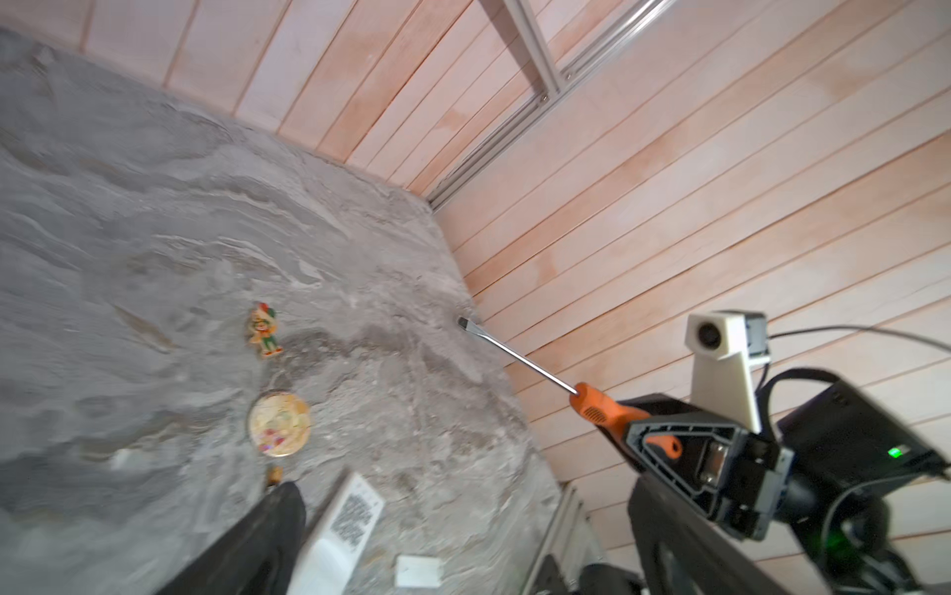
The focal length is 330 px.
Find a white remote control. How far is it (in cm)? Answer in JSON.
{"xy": [332, 550], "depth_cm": 28.8}
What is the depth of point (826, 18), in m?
0.54
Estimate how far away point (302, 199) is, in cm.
48.7
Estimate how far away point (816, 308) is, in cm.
56.6
